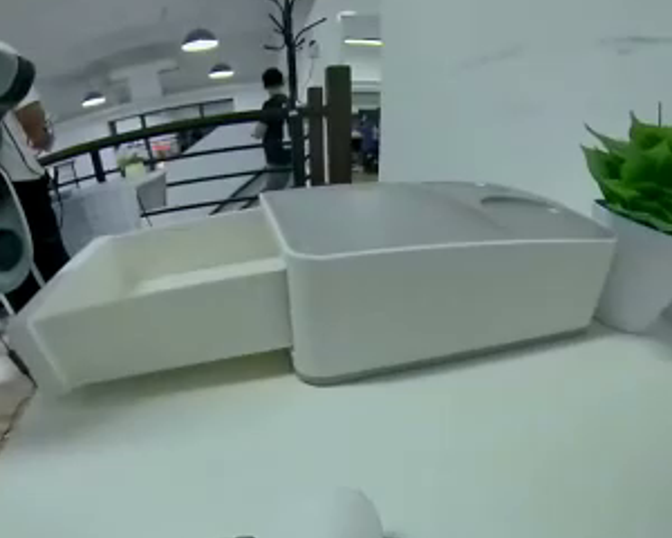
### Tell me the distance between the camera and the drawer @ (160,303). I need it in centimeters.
18.2cm

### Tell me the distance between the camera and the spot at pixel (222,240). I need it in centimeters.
34.6cm

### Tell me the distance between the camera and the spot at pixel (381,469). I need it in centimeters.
14.9cm

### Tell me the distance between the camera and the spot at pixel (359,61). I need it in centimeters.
455.4cm

